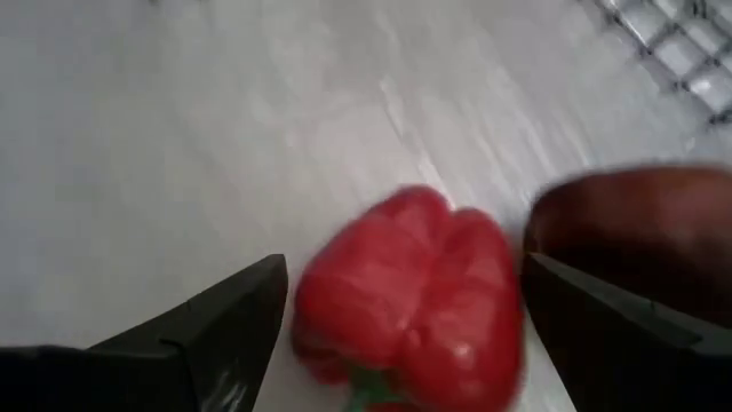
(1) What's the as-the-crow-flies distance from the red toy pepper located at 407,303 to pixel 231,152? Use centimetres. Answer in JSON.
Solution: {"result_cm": 11.4}
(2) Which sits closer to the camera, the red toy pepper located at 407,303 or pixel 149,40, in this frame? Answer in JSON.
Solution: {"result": "red toy pepper located at 407,303"}
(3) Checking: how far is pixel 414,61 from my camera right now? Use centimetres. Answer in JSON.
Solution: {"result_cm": 19.4}
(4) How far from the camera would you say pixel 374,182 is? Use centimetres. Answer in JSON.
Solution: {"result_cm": 17.0}
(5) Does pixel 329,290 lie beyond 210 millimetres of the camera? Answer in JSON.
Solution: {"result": false}
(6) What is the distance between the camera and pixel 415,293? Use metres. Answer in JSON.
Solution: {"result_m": 0.103}
